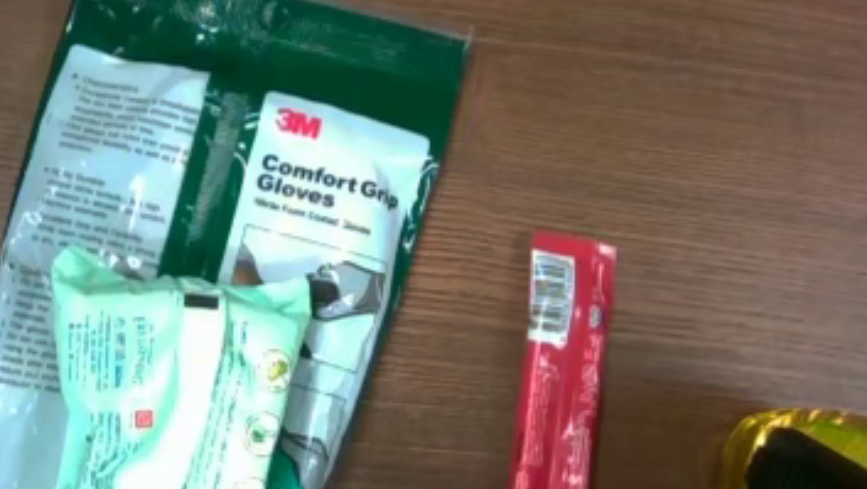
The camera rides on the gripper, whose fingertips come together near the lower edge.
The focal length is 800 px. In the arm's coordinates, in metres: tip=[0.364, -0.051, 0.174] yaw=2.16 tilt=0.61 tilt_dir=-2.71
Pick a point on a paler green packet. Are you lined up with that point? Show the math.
Paler green packet: pixel (170, 443)
Going straight down, the gripper lands at: (276, 379)
Error right in the image ≈ -0.030 m
Error up in the image ≈ -0.018 m
Image right, in the arm's axes = (cos(yaw), sin(yaw)) = (cos(2.16), sin(2.16)) = (-0.556, 0.831)
Image up, in the arm's axes = (-sin(yaw), cos(yaw)) = (-0.831, -0.556)
Move = error right · image right + error up · image up = -0.030 · (-0.556, 0.831) + (-0.018) · (-0.831, -0.556) = (0.032, -0.015) m
New position = tip + move = (0.364, -0.051) + (0.032, -0.015) = (0.396, -0.066) m
Distance to move = √(0.032² + (-0.015)²) = 0.035 m
Lined up (within 0.02 m)? 0.035 ≥ 0.02, so no
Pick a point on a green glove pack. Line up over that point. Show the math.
Green glove pack: pixel (209, 197)
Going straight down, the gripper lands at: (276, 379)
Error right in the image ≈ -0.022 m
Error up in the image ≈ 0.058 m
Image right, in the arm's axes = (cos(yaw), sin(yaw)) = (cos(2.16), sin(2.16)) = (-0.556, 0.831)
Image up, in the arm's axes = (-sin(yaw), cos(yaw)) = (-0.831, -0.556)
Move = error right · image right + error up · image up = -0.022 · (-0.556, 0.831) + 0.058 · (-0.831, -0.556) = (-0.036, -0.051) m
New position = tip + move = (0.364, -0.051) + (-0.036, -0.051) = (0.328, -0.102) m
Distance to move = √((-0.036)² + (-0.051)²) = 0.062 m
Lined up before the move (within 0.02 m)? 0.062 ≥ 0.02, so no
